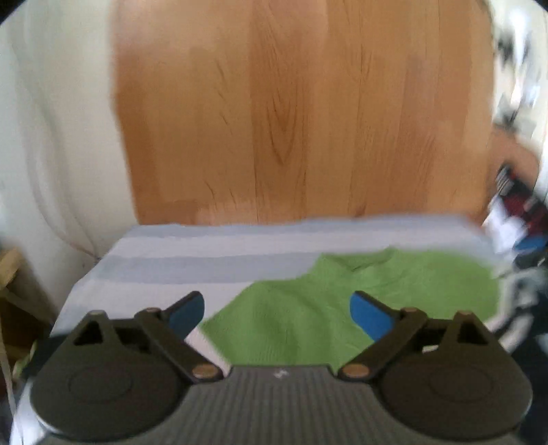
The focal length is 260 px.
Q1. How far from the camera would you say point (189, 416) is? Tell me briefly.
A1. About 1.6 in from the camera.

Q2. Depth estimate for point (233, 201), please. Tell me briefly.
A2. The camera is 19.8 in from point (233, 201).

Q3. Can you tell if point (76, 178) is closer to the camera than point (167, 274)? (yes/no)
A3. no

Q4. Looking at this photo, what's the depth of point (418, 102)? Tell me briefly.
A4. Roughly 17.0 in.

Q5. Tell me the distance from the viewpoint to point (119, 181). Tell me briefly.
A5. It's 20.3 in away.

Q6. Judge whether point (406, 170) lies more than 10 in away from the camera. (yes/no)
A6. yes

